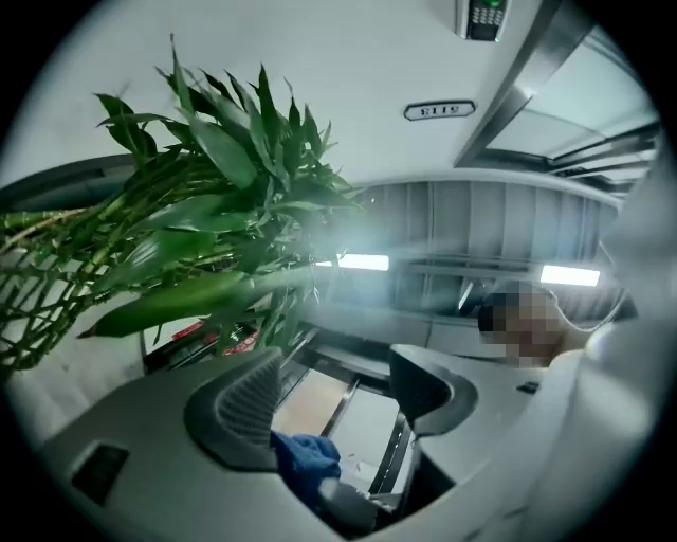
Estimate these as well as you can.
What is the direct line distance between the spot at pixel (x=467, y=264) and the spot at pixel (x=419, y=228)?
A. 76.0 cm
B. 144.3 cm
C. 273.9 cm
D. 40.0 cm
A
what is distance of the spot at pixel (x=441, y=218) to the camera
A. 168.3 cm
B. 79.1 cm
A
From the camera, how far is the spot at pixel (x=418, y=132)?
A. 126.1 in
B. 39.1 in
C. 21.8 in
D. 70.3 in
C
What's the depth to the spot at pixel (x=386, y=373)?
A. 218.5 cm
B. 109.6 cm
A
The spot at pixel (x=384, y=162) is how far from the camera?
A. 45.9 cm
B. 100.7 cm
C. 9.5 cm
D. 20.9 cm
B
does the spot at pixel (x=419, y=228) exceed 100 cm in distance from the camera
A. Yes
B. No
A
